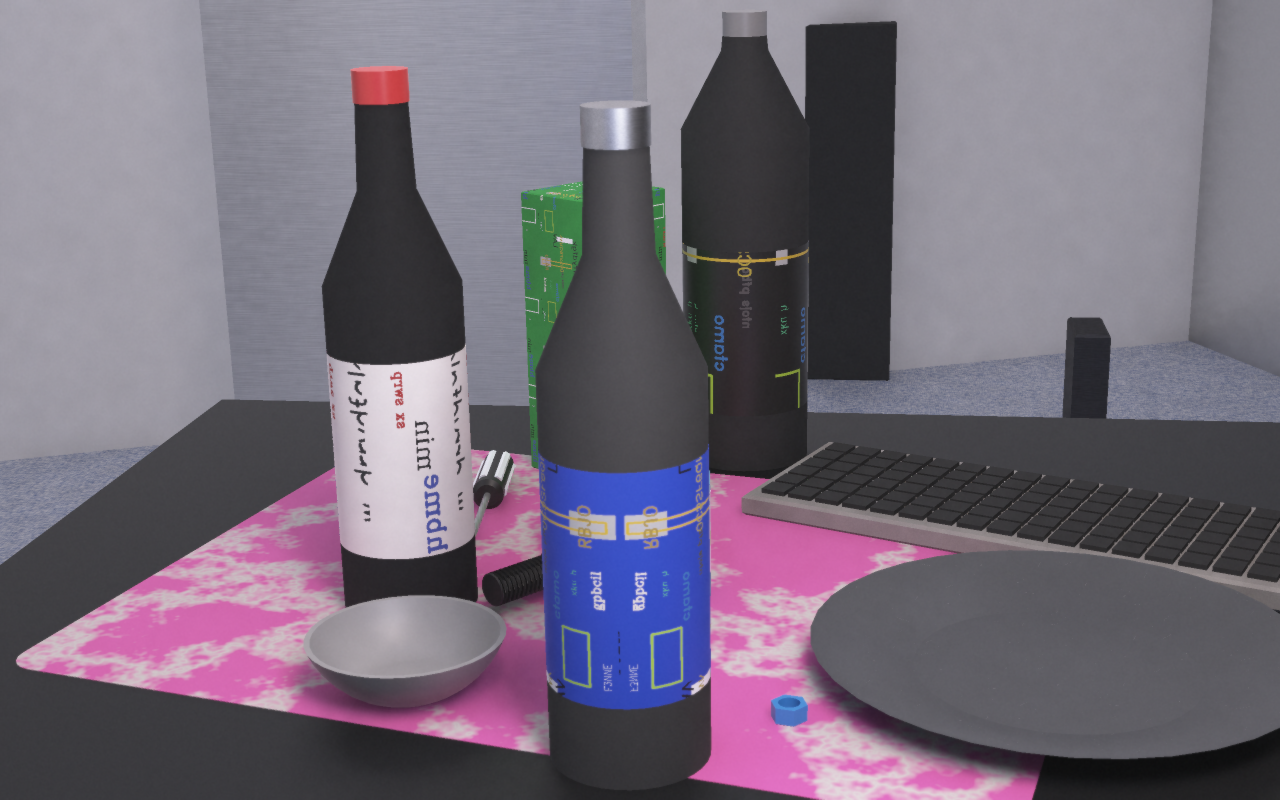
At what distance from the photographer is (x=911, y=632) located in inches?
35.93

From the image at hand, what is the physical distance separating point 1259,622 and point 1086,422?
1.352ft

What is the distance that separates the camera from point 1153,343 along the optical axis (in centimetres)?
448.3

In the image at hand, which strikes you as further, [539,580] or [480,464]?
[480,464]

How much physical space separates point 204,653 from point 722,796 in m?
0.32

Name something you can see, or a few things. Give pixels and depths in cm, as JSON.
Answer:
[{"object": "bottle", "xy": [624, 489], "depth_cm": 73.0}, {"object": "screwdriver", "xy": [492, 482], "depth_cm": 112.2}]

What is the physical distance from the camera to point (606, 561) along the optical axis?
2.427ft

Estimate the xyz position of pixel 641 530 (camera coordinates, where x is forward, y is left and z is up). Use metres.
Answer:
(0.736, -0.001, -0.056)

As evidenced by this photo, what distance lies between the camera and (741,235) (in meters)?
1.15

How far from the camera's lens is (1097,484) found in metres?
1.10

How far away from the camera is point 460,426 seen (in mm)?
941

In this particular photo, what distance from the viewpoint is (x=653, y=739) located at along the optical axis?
30.10 inches

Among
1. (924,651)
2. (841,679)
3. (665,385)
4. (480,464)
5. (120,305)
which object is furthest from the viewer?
(120,305)

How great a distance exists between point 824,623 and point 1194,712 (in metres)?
0.19

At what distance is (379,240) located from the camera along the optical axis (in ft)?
2.96

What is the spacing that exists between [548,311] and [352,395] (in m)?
0.27

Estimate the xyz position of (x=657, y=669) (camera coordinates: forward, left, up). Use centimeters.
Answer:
(75.6, -0.8, -11.9)

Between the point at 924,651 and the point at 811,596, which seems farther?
the point at 811,596
